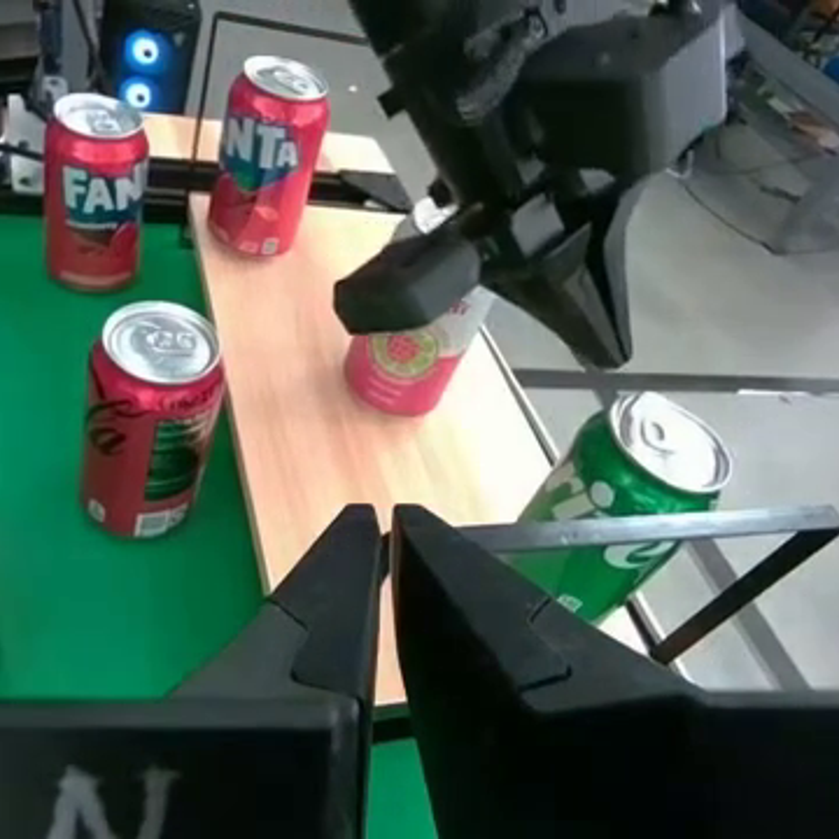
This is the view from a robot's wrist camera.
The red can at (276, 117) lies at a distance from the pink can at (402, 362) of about 0.172 metres.
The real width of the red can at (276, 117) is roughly 0.061 metres.
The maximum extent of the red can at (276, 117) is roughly 0.127 metres.
